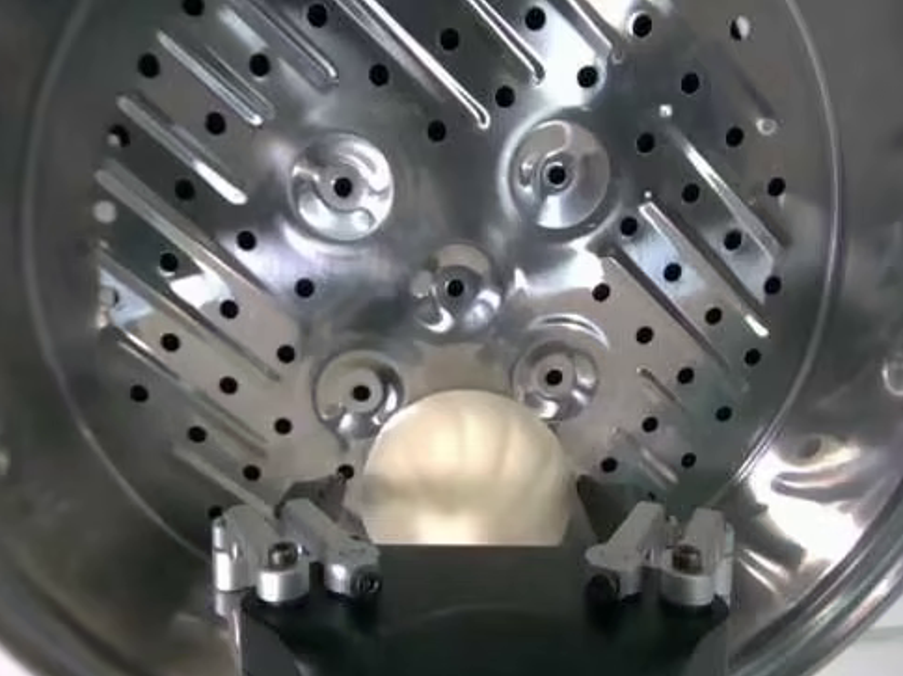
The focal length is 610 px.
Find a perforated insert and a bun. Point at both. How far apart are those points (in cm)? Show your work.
Perforated insert: at (447, 278), depth ≈ 21.4 cm
Bun: at (457, 464), depth ≈ 22.5 cm
Difference across the image ≈ 6.8 cm
Depth difference = 22.5 - 21.4 = 1.1 cm
Straight-line distance = √(difference across the image² + depth difference²) = √(6.8² + 1.1²) = 6.9 cm
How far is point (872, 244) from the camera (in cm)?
20.7
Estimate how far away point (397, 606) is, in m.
0.14
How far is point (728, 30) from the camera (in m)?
0.20
